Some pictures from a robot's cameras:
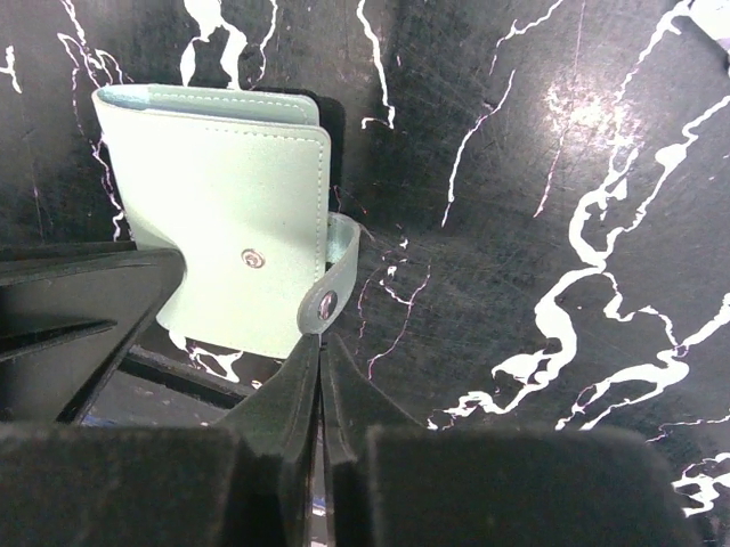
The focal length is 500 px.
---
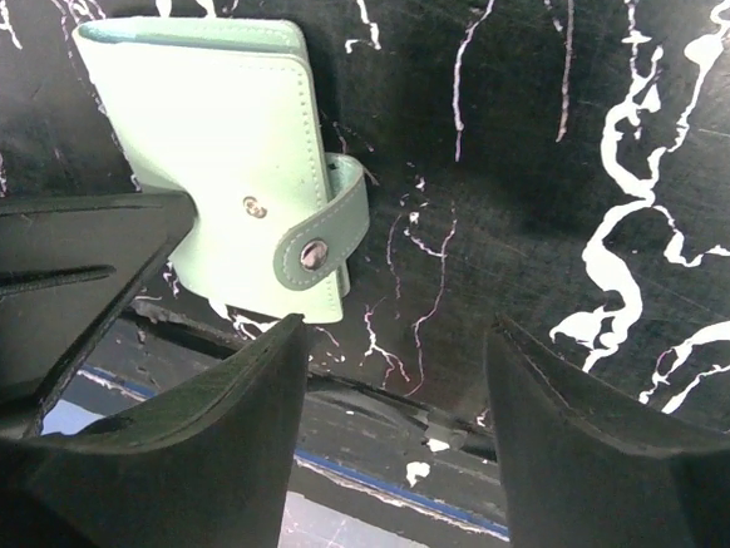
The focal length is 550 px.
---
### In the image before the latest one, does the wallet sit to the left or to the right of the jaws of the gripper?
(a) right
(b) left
(b)

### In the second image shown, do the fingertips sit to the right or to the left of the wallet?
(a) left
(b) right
(b)

